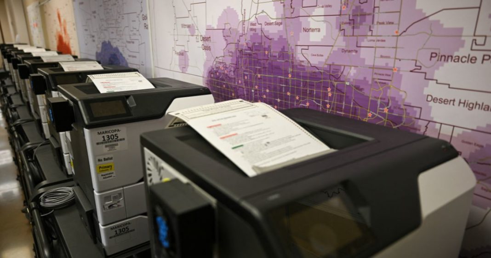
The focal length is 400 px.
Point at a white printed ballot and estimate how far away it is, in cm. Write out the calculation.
Pixel: (253, 134)
Edges: (170, 112), (332, 151)
Apparent span = sqrt((332 - 170)^2 + (151 - 112)^2) = 167 px
Real span: about 33.6 cm
Distance = focal length * real span / apparent span = 400 * 33.6 / 167 = 80.5 cm
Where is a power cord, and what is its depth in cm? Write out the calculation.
Pixel: (57, 198)
Edges: (39, 203), (74, 193)
Apparent span = sqrt((74 - 39)^2 + (203 - 193)^2) = 36 px
Real span: about 13.1 cm
Distance = focal length * real span / apparent span = 400 * 13.1 / 36 = 145.6 cm
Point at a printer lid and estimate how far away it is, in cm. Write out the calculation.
Pixel: (126, 101)
Edges: (74, 108), (210, 92)
Apparent span = sqrt((210 - 74)^2 + (108 - 92)^2) = 137 px
Real span: about 37.8 cm
Distance = focal length * real span / apparent span = 400 * 37.8 / 137 = 110.4 cm
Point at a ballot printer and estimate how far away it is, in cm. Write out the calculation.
Pixel: (115, 151)
Edges: (106, 253), (125, 91)
Apparent span = sqrt((125 - 106)^2 + (253 - 91)^2) = 163 px
Real span: about 45.5 cm
Distance = focal length * real span / apparent span = 400 * 45.5 / 163 = 111.7 cm
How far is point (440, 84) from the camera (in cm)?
92.4
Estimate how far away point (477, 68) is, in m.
0.862
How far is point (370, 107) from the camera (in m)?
1.061
